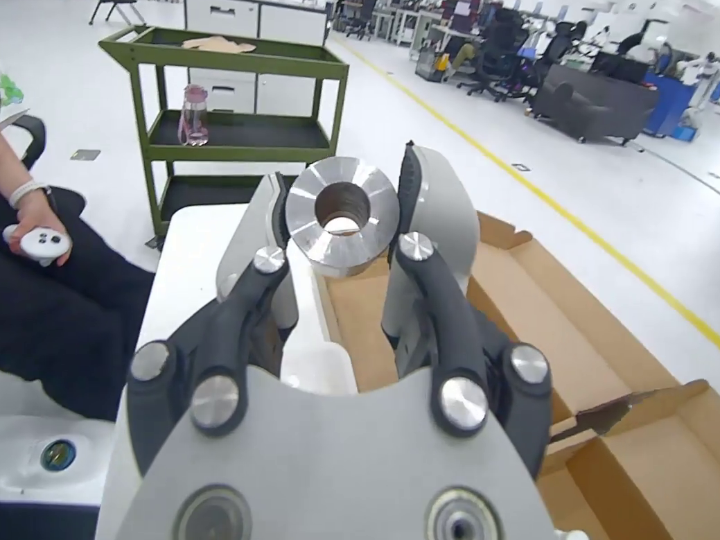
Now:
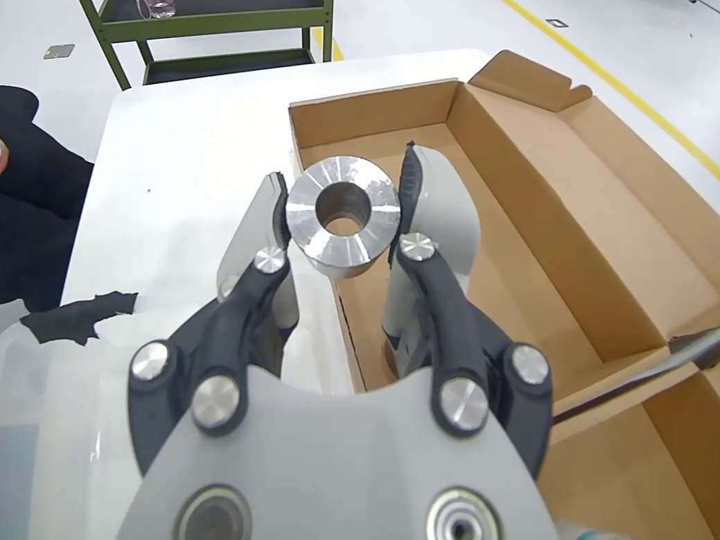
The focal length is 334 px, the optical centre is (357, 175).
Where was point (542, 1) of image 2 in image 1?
[507, 148]
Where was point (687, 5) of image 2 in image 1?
[636, 154]
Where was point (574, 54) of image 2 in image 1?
[537, 194]
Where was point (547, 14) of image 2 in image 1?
[512, 160]
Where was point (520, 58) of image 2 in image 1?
[475, 210]
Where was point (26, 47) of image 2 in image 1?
[58, 148]
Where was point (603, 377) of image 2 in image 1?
hidden
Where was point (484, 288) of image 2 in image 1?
hidden
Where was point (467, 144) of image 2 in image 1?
hidden
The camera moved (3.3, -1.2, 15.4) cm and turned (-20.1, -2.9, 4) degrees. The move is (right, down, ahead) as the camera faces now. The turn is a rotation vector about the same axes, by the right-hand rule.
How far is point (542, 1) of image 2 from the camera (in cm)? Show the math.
Same point in image 1: (507, 148)
Lens distortion: too large to triangulate
Depth ≈ 217.6 cm
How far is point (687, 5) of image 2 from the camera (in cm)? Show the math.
Same point in image 1: (636, 154)
Lens distortion: too large to triangulate
Depth ≈ 239.5 cm
